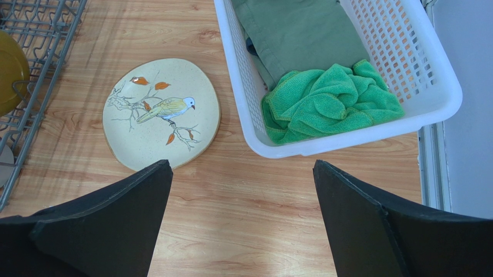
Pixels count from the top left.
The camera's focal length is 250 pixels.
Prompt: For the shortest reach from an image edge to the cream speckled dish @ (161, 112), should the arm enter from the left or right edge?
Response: left

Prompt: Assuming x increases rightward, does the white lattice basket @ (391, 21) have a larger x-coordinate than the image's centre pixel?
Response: yes

